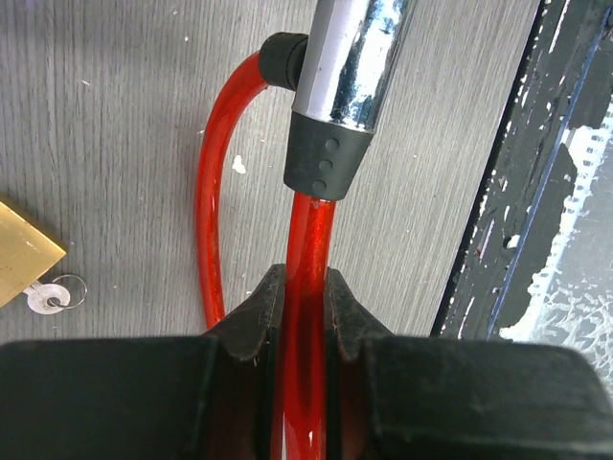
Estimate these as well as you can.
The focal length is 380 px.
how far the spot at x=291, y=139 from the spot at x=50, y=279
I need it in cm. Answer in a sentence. Between the spot at x=291, y=139 and the spot at x=50, y=279, the distance is 17 centimetres.
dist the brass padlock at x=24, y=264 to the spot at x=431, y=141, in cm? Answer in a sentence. Measured in 3D, the distance from the brass padlock at x=24, y=264 to the spot at x=431, y=141 is 25 centimetres.
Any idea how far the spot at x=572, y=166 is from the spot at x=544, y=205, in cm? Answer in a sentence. The Euclidean distance from the spot at x=572, y=166 to the spot at x=544, y=205 measures 4 centimetres.
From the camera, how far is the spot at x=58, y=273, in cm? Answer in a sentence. The distance between the lens and the spot at x=58, y=273 is 20 centimetres.
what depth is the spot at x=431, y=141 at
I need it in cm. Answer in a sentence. Looking through the camera, the spot at x=431, y=141 is about 26 centimetres away.
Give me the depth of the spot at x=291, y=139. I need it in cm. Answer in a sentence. The photo places the spot at x=291, y=139 at a depth of 11 centimetres.
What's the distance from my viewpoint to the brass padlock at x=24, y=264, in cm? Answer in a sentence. From the look of it, the brass padlock at x=24, y=264 is 17 centimetres from the camera.
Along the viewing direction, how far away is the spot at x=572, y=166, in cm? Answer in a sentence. From the look of it, the spot at x=572, y=166 is 32 centimetres from the camera.
